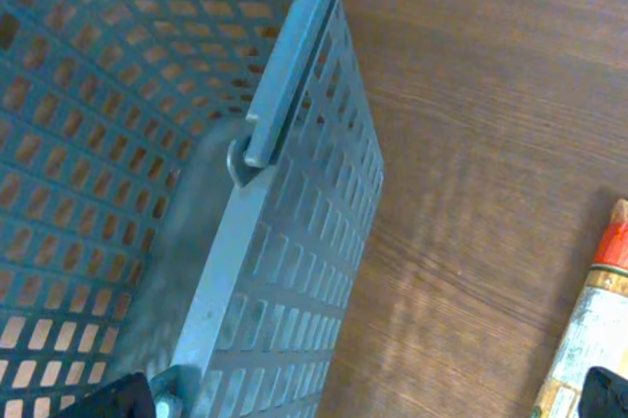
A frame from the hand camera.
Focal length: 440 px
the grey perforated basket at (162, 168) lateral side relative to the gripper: Left
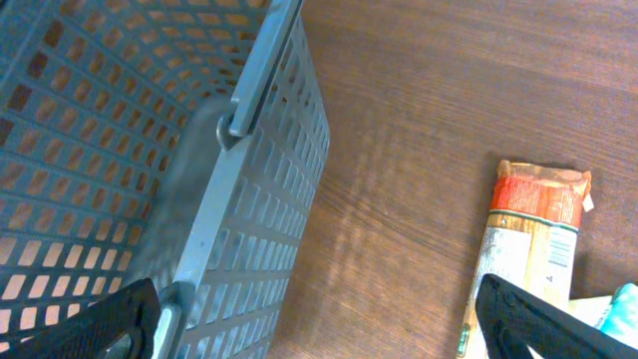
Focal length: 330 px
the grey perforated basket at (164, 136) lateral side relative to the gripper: Left
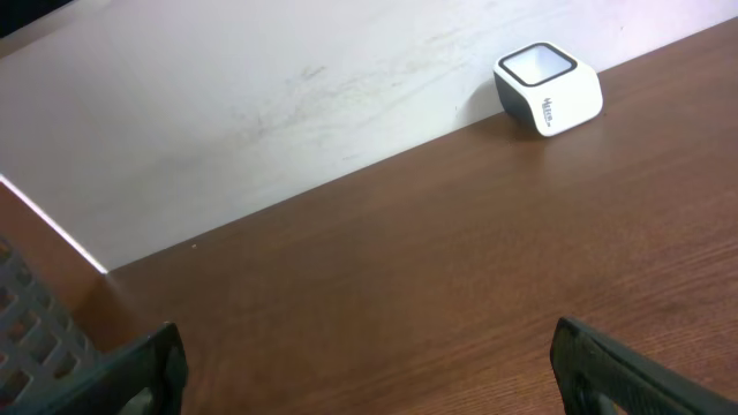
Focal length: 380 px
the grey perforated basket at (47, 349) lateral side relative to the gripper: Left
